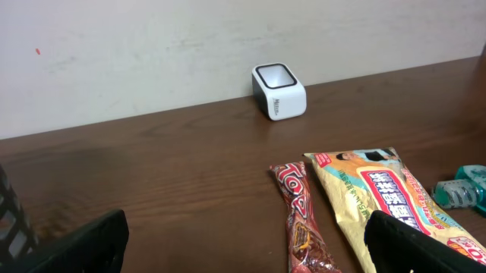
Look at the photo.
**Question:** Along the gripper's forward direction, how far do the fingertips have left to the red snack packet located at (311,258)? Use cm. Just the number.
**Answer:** 9

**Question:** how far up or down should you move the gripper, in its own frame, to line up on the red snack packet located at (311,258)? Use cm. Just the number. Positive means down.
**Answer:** 14

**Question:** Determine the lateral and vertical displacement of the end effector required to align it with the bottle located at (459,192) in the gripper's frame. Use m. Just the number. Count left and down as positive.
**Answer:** [-0.25, 0.11]

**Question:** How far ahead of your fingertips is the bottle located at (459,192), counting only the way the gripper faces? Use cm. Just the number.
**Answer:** 16

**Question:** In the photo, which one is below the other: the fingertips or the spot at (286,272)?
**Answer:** The spot at (286,272).

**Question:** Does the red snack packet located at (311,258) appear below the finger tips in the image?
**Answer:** Yes.

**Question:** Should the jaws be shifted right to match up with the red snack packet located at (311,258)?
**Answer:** Yes.

